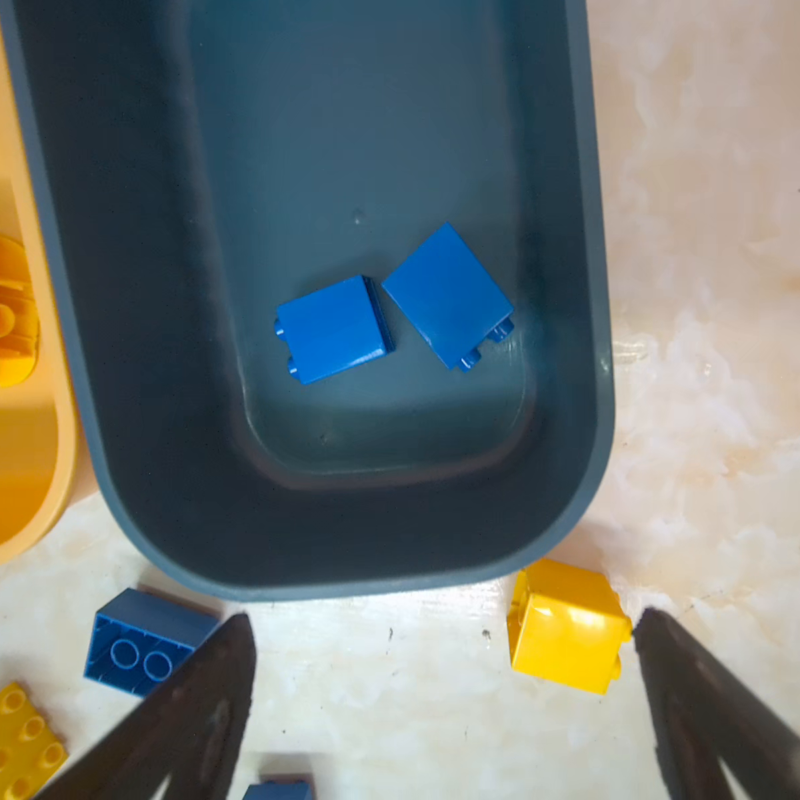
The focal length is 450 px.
### If the photo is cropped starting at the lower edge, would the blue brick at column 446, row 293 be removed before the small yellow brick at column 566, row 621?
no

### To back off from the small yellow brick at column 566, row 621, should the gripper head left or right in the camera's view?
left

